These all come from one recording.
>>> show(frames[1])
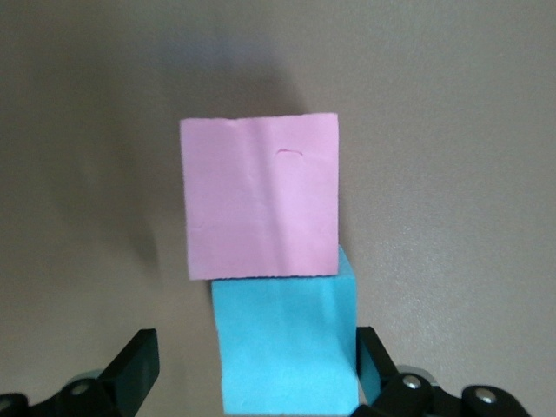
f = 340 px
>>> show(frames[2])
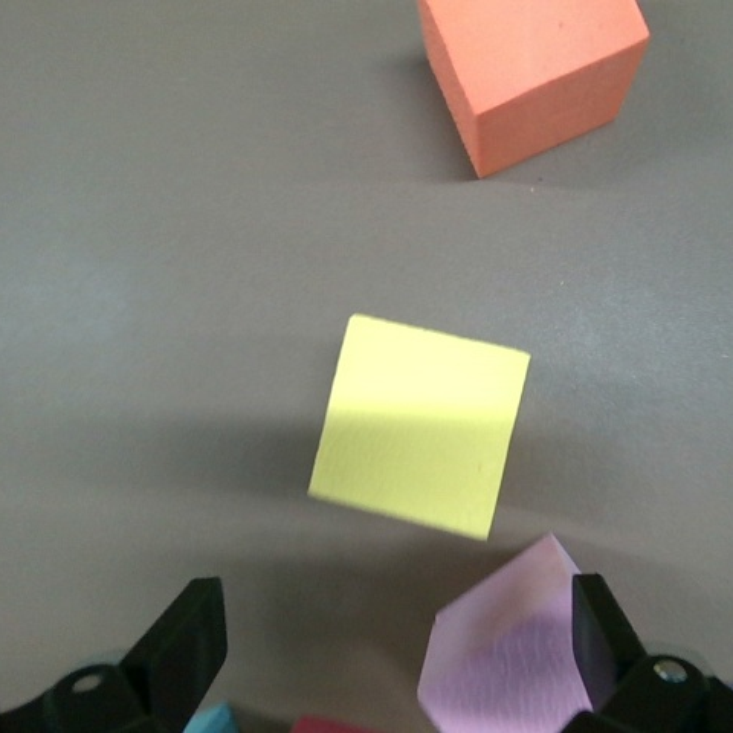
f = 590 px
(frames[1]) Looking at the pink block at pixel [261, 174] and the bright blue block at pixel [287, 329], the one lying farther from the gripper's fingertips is the pink block.
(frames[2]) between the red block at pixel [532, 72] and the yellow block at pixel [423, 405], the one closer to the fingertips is the yellow block.
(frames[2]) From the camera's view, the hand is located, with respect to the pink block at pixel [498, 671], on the left.
